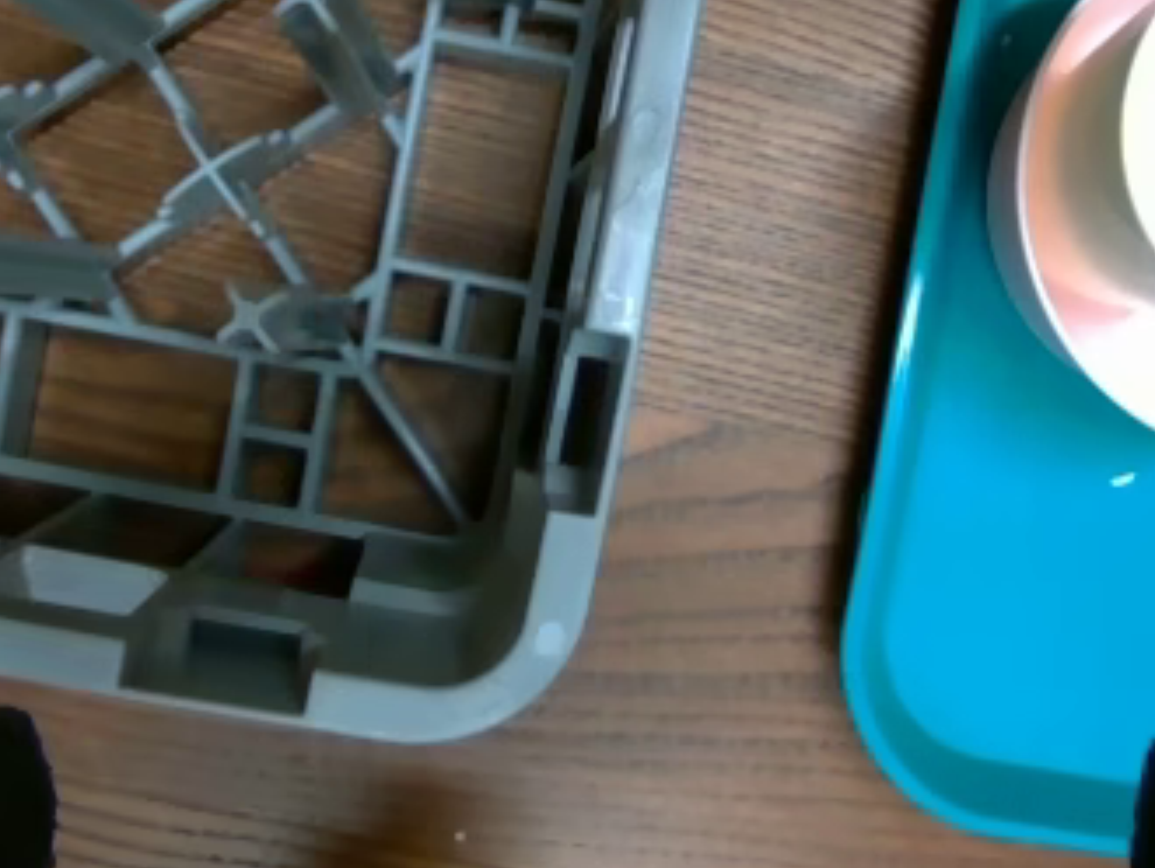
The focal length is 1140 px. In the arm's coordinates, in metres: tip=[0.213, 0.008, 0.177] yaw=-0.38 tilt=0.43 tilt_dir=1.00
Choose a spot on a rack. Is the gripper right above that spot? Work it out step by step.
Rack: pixel (176, 264)
Going straight down, the gripper lands at: (543, 572)
Gap right in the picture ≈ -0.084 m
Gap up in the picture ≈ 0.052 m
Picture right, in the arm's axes = (cos(yaw), sin(yaw)) = (cos(-0.38), sin(-0.38)) = (0.929, -0.371)
Picture up, in the arm's axes = (-sin(yaw), cos(yaw)) = (0.371, 0.929)
Move = gap right · picture right + gap up · picture up = -0.084 · (0.929, -0.371) + 0.052 · (0.371, 0.929) = (-0.059, 0.079) m
Target = tip + move = (0.213, 0.008) + (-0.059, 0.079) = (0.154, 0.087) m
Length of the move = √((-0.059)² + 0.079²) = 0.099 m
Lined up (within 0.02 m)? 0.099 ≥ 0.02, so no
